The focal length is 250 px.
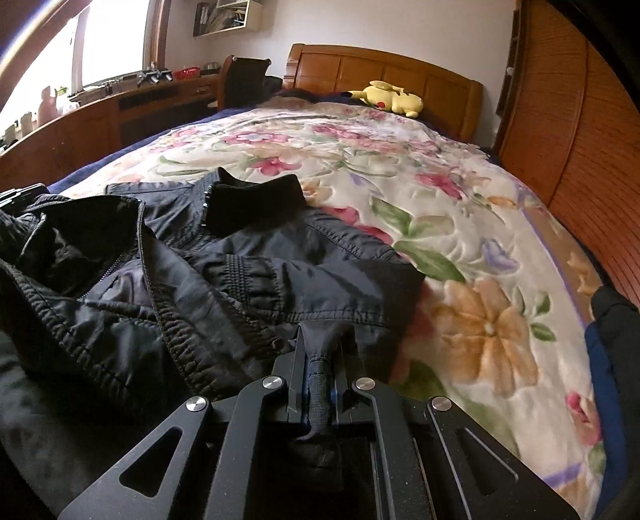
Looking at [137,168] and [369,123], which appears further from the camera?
[369,123]

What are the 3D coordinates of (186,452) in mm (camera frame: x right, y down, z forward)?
(-32, 44, 42)

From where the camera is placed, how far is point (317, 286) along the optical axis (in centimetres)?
18.1

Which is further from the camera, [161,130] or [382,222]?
[161,130]

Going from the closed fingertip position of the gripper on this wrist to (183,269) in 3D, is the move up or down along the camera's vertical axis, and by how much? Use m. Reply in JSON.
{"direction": "up", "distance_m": 0.039}

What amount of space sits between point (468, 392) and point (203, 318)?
0.202m

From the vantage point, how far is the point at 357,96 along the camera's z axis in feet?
3.919

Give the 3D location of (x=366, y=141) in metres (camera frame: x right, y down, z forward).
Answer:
(0.159, -0.441, 0.732)

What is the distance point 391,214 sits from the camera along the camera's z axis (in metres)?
0.357

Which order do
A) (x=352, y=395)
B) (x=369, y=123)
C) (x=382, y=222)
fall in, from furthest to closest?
(x=369, y=123), (x=382, y=222), (x=352, y=395)

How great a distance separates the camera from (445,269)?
0.881ft

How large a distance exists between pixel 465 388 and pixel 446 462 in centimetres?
15.6

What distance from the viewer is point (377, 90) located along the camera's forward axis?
116.4 centimetres

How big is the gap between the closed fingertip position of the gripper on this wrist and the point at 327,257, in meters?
0.114

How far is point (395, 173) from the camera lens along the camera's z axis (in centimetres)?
49.7

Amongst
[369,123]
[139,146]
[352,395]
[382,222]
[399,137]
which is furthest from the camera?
[369,123]

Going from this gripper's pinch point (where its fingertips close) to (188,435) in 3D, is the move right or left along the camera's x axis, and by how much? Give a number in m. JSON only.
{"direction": "left", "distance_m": 0.036}

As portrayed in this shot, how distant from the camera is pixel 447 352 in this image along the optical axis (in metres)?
0.186

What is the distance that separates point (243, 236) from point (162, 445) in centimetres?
21.4

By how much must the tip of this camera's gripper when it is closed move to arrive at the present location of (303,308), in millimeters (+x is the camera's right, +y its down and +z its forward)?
(-11, -12, 42)

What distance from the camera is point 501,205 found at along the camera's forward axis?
17.67 inches

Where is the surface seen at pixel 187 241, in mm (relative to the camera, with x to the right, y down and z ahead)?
(-138, -33, 233)

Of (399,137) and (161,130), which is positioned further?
(161,130)

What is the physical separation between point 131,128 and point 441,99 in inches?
75.89

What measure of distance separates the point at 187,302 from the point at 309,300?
8.4cm

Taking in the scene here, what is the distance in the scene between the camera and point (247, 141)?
578 mm

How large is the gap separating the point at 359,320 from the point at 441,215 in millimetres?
303
